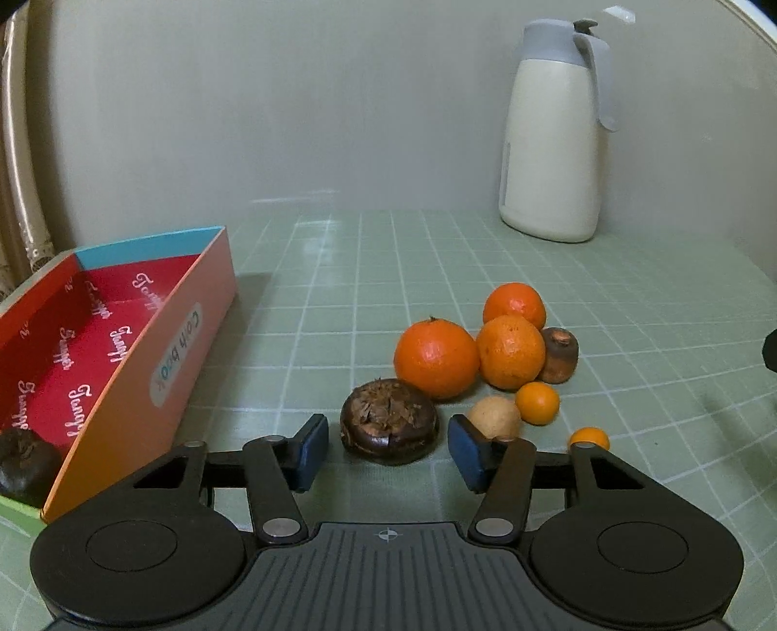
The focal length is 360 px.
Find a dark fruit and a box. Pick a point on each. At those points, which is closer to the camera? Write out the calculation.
Dark fruit: pixel (389, 423), depth ≈ 14.3 cm
Box: pixel (106, 338), depth ≈ 22.0 cm
Comparison: 14.3 < 22.0
Closer: dark fruit
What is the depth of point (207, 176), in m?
0.440
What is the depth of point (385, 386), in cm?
15.7
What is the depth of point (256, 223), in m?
0.426
